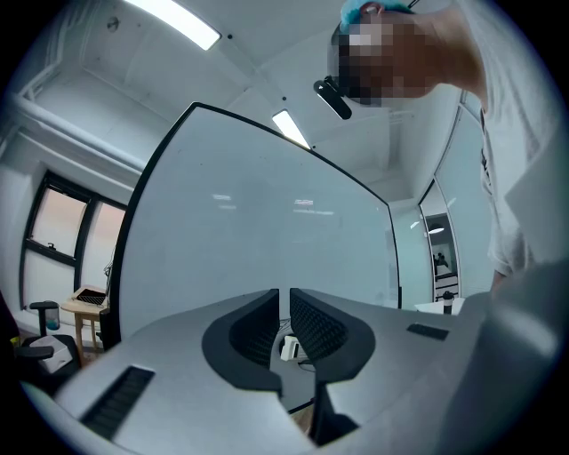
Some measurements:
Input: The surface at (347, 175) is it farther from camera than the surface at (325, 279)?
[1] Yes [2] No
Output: 1
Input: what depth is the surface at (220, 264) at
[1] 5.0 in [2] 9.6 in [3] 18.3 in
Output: 2
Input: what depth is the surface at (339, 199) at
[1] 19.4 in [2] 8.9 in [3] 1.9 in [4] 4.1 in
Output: 1
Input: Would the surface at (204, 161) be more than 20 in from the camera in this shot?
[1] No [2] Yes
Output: 1
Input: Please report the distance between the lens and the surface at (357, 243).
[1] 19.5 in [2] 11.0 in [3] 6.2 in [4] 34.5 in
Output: 1
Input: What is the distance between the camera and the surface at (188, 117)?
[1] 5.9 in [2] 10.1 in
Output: 2
